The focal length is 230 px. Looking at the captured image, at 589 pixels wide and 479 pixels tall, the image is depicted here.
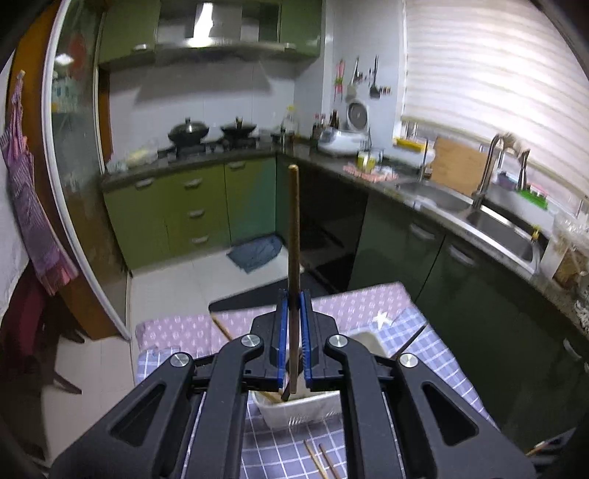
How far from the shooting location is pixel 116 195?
1.110 meters

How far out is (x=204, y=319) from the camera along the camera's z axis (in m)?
0.416

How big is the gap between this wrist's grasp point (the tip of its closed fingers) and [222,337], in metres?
0.319

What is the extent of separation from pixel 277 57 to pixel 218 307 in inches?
81.86

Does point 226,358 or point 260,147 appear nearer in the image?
point 226,358

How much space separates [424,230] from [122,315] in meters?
1.638

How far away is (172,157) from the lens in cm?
140.5

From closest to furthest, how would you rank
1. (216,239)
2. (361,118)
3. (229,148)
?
(361,118) → (229,148) → (216,239)

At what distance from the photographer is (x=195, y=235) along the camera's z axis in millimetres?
1585

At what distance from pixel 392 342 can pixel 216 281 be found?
136.2 centimetres

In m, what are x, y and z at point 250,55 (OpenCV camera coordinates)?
(-0.331, -1.475, 1.320)

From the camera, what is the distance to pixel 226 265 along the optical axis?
168.3 cm

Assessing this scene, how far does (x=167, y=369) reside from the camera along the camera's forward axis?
0.058 m

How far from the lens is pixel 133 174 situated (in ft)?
3.721

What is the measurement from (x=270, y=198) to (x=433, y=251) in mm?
1302

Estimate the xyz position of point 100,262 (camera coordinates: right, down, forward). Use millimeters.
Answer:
(-1064, 115, 917)

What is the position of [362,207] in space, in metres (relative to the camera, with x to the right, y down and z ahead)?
(0.325, -0.160, 1.011)

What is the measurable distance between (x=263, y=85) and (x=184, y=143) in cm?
95.4

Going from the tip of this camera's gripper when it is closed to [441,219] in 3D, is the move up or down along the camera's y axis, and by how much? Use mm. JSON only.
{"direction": "up", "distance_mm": 116}

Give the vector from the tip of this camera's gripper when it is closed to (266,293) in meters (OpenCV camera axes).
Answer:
(-0.172, 0.307, 1.338)

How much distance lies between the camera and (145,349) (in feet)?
1.092

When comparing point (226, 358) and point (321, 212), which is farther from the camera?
point (321, 212)

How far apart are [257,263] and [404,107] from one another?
1.570 m

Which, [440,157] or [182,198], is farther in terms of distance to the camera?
[182,198]

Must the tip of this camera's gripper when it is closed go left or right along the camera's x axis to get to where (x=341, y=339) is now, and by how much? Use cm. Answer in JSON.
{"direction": "right", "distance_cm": 1.8}

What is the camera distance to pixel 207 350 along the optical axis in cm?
35.7

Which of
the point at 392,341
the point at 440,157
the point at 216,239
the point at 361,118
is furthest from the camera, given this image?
the point at 216,239
